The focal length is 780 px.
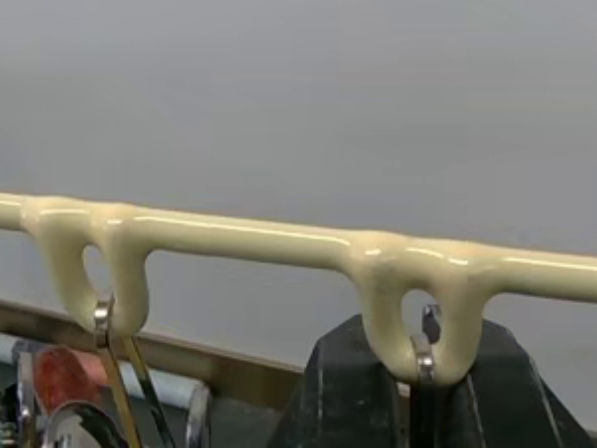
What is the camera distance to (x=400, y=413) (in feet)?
0.264

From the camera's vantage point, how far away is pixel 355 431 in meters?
0.070

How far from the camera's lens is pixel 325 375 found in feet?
0.254

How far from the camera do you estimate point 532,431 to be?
2.73 inches

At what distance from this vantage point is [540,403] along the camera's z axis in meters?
0.073

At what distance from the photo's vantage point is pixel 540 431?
2.73 inches

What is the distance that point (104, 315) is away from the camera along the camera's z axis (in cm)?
9.7

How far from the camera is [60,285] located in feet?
0.314

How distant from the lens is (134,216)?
8.8 centimetres
